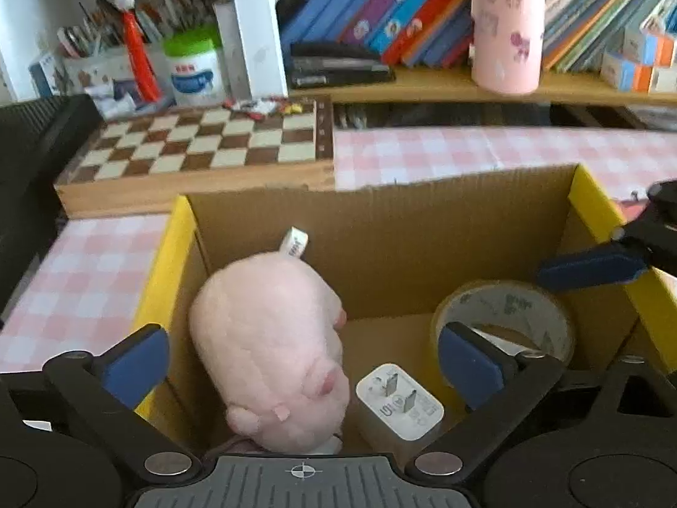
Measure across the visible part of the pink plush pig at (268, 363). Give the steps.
Real span ~ 6.3 cm
Edges: (214, 387), (338, 333)
Apparent span = sqrt((338 - 214)**2 + (387 - 333)**2) = 135 px
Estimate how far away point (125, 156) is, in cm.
44.0
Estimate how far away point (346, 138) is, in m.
0.510
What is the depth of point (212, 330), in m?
0.205
